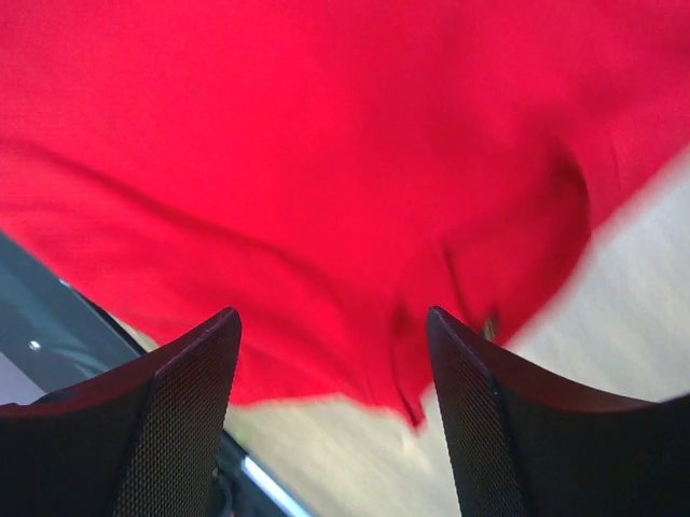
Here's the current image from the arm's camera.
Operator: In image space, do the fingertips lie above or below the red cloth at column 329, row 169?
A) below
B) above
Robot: A
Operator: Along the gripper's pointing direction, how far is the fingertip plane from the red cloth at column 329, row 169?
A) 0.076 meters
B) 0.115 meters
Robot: B
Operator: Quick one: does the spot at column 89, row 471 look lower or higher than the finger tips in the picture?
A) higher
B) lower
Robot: B
